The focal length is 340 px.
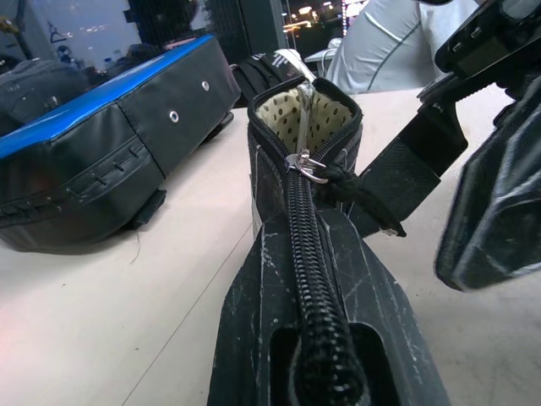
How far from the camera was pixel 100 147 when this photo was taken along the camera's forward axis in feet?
0.972

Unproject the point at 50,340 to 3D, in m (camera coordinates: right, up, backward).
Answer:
(-0.159, -0.098, -0.237)

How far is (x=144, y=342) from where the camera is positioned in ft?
0.708

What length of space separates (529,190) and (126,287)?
27.7 centimetres

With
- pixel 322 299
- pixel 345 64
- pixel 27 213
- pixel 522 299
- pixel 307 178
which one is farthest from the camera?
pixel 345 64

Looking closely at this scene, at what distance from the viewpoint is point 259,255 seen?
7.0 centimetres

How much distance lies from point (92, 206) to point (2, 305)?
11.2 cm

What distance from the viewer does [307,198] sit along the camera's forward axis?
7.7 cm

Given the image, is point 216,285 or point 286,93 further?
point 216,285

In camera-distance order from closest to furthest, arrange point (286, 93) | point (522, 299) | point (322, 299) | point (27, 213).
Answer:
point (322, 299) → point (286, 93) → point (522, 299) → point (27, 213)

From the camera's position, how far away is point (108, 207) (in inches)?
12.03

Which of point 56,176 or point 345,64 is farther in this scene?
point 345,64

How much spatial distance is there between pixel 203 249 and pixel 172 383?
4.86 inches

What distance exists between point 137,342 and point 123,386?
0.031 meters

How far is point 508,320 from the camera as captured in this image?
6.56 inches

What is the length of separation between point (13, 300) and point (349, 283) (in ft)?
1.102

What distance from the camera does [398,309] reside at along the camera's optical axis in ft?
0.202

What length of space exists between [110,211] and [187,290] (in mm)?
118

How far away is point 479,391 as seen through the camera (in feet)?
0.471

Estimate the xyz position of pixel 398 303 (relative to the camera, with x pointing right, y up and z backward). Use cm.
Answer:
(2.4, -1.9, -6.3)

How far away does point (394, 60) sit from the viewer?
3.064 ft

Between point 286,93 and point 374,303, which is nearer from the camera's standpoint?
point 374,303

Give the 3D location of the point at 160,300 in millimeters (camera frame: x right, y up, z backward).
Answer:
(-83, -72, -248)
